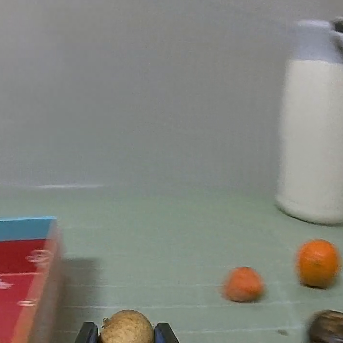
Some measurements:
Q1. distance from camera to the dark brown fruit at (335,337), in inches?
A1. Around 7.9 inches.

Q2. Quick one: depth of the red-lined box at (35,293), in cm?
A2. Around 19.3 centimetres.

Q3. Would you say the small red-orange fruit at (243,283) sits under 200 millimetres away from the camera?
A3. Nope.

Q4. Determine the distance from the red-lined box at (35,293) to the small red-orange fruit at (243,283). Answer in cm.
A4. Around 16.7 centimetres.

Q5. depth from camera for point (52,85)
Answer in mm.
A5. Around 540 millimetres.

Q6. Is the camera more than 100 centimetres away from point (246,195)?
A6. Nope.

